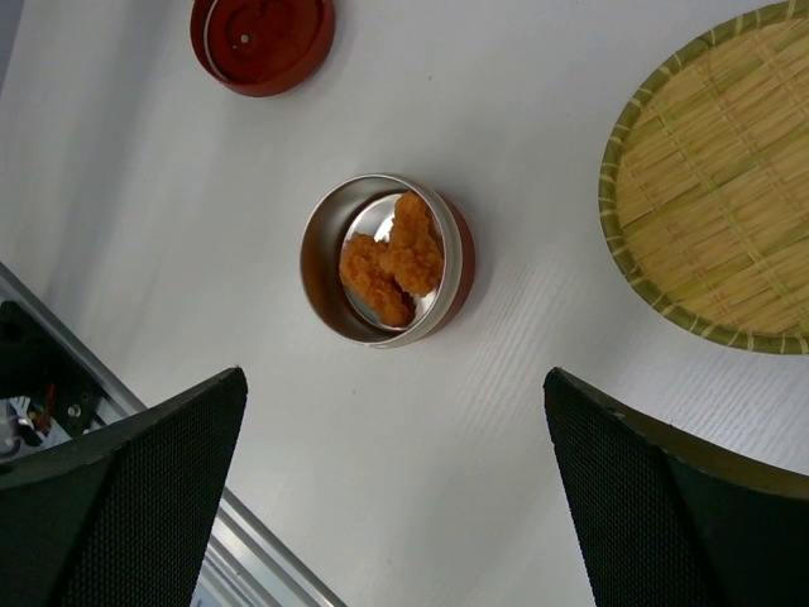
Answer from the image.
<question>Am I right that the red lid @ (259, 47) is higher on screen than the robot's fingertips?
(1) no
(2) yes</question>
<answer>(2)</answer>
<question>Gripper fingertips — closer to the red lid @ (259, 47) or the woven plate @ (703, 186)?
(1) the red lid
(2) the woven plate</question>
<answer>(2)</answer>
